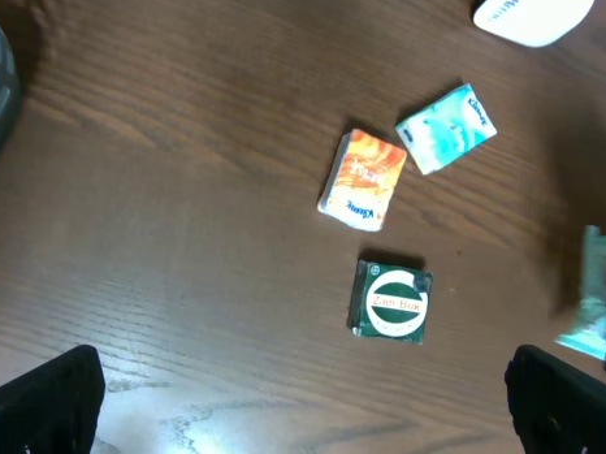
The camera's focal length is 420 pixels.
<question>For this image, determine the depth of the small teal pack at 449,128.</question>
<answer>Estimated at 14.5 in.</answer>
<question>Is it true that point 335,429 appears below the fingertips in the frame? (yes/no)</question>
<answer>Yes.</answer>
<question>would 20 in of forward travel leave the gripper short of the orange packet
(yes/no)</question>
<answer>No</answer>
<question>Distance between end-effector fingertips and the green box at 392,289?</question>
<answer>Close to 10.8 in.</answer>
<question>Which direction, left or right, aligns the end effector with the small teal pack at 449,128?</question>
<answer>right</answer>
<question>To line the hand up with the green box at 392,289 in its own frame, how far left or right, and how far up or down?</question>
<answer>You'd move 3.0 in to the right and 5.4 in down.</answer>
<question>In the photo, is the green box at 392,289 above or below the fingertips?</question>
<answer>In the photo, the green box at 392,289 is above the fingertips.</answer>
